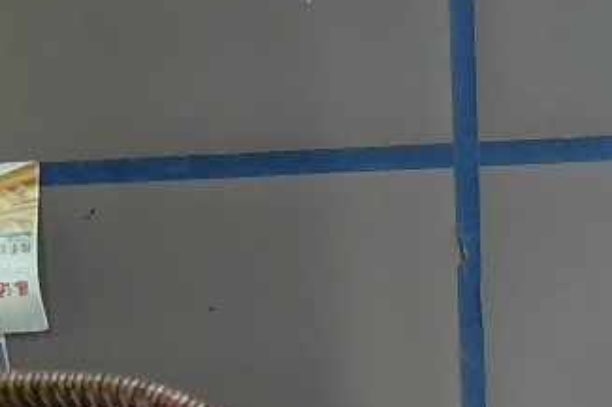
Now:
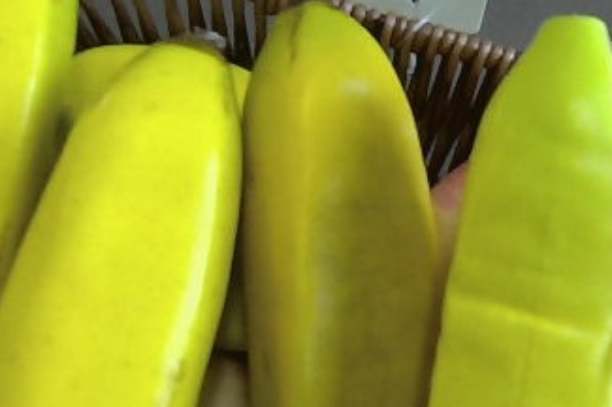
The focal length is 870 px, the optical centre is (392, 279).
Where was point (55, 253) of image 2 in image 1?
out of view
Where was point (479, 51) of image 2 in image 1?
[7, 381]
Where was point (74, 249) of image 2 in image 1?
out of view
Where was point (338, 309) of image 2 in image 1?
out of view
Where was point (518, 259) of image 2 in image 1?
out of view
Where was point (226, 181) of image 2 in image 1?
out of view
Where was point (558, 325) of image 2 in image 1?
out of view
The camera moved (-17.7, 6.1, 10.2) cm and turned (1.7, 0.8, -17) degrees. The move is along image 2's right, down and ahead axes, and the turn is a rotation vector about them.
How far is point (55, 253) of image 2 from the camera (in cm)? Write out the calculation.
Same point in image 1: out of view, so can't triangulate
Estimated depth ≈ 15.7 cm
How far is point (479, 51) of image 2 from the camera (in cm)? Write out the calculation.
Same point in image 1: (7, 381)
Lens distortion: small
Without the rotation = (7, 381) rotated by (-1.7, -0.8, 17) degrees = (-25, 288)
Shift in x = -25 − 479 = -504 px
Pixels from centre = -25 − 392 = -417 px
Depth = (focal length × move right − pixels from centre × move ahead) ÷ shift = (870 × (-17.7) − (-417) × 10.2) ÷ (-504) = (-15399 − (-4253.4)) ÷ (-504) = -11145.6 ÷ (-504) = 22.1 cm
